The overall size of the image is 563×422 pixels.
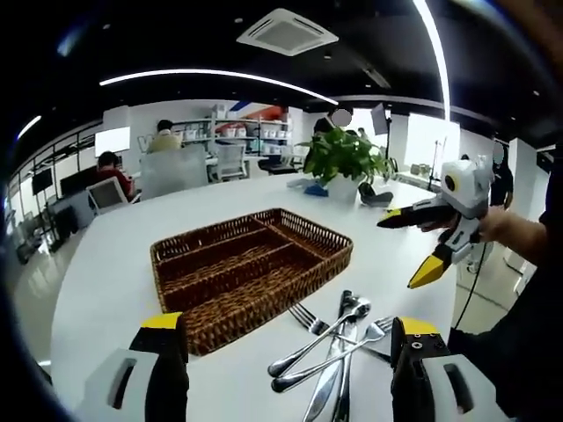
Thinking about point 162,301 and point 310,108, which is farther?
point 310,108

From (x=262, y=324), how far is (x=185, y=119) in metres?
4.77

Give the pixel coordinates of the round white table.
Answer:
(114, 290)

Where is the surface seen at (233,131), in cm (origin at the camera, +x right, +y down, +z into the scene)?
(-141.3, -234.0, 391.7)

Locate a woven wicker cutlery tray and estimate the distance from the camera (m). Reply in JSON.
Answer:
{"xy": [250, 267], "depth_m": 0.296}

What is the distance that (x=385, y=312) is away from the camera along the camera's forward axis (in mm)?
253

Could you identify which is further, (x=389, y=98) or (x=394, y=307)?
(x=389, y=98)

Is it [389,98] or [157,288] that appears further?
[389,98]

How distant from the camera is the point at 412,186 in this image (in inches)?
56.35

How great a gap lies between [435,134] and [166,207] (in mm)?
5534

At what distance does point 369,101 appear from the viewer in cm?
395.1

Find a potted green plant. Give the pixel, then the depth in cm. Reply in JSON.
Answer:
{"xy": [343, 159], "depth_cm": 66.2}

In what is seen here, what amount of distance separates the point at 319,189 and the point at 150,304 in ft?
2.58

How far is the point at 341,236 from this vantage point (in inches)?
14.99

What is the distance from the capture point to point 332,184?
774 mm

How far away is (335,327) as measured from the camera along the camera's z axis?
0.23 meters

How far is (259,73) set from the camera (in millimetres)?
2935

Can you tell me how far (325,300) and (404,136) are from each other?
5460 millimetres

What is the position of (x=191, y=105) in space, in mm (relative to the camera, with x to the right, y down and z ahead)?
(-2410, -2924, 3253)

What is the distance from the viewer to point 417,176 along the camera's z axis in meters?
3.10
